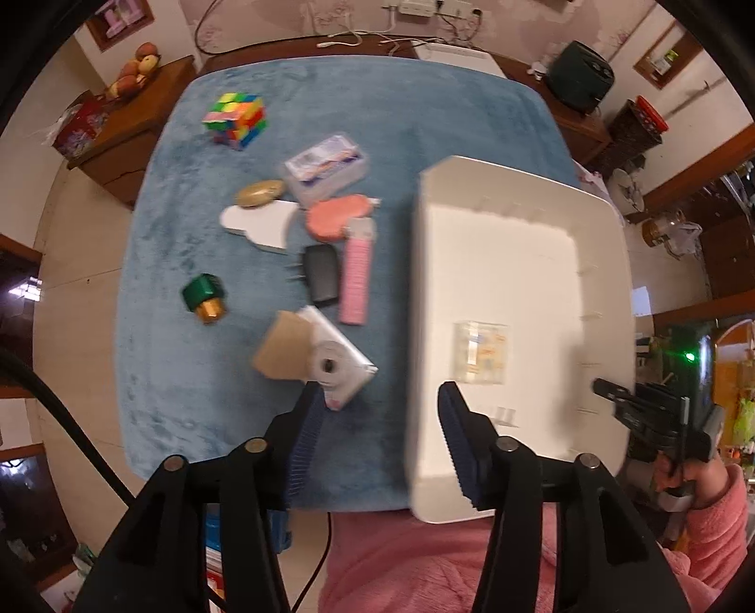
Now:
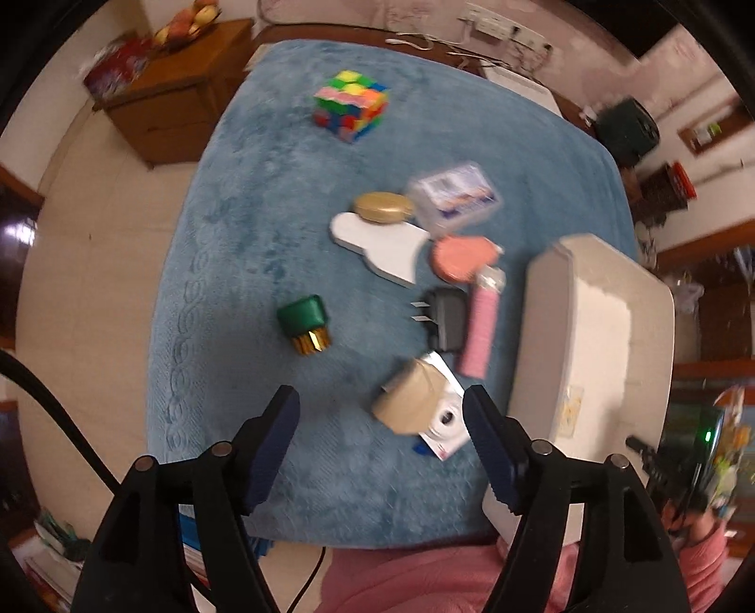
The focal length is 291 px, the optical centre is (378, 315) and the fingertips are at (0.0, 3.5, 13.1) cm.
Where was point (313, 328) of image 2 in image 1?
[205, 300]
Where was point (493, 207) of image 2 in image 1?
[359, 165]
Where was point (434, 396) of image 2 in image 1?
[301, 342]
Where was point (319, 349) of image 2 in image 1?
[215, 317]
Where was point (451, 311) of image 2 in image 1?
[320, 265]
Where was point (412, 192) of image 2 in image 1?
[283, 174]
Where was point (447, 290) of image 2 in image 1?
[314, 247]
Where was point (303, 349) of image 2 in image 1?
[202, 319]
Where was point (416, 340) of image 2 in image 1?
[299, 298]
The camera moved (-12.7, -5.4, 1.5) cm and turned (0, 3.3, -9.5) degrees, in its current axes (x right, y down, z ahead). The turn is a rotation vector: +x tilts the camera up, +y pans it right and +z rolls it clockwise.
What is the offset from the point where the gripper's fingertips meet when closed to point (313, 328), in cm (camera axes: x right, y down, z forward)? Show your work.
In image 1: (205, 300)
Lens distortion: too large to triangulate
Depth ≈ 21.9 cm
Right of the camera = (x - centre x) * depth / focal length = (313 - 378) * 21.9 / 291 = -4.9 cm
Down from the camera = (y - centre y) * depth / focal length = (328 - 315) * 21.9 / 291 = 1.0 cm
From the fingertips = (right, down, depth) - fingertips = (-4.9, 1.0, 21.9) - (0.0, 3.5, 13.1) = (-4.9, -2.5, 8.8) cm
Is that point where the fingertips would close? no
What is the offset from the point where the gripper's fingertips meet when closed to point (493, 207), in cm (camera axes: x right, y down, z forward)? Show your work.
In image 1: (359, 165)
Lens distortion: too large to triangulate
Depth ≈ 26.5 cm
Right of the camera ≈ 11.7 cm
Down from the camera ≈ -11.0 cm
From the fingertips = (right, down, depth) - fingertips = (11.7, -11.0, 26.5) - (0.0, 3.5, 13.1) = (11.7, -14.5, 13.4) cm
Is that point where the fingertips would close? no
